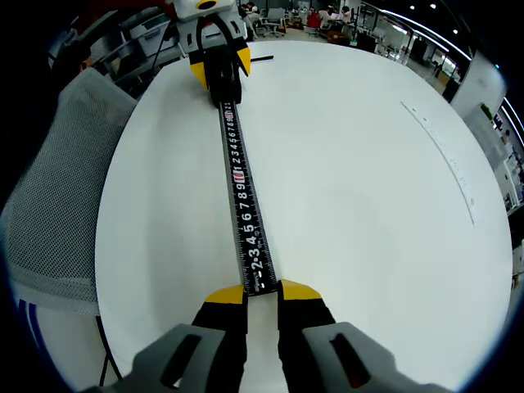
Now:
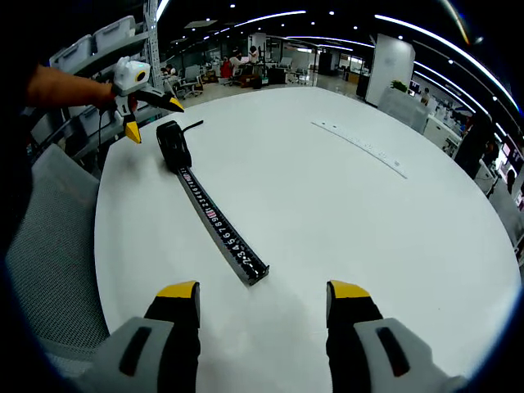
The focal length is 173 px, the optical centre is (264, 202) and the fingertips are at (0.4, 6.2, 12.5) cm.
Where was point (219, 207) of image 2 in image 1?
[251, 170]
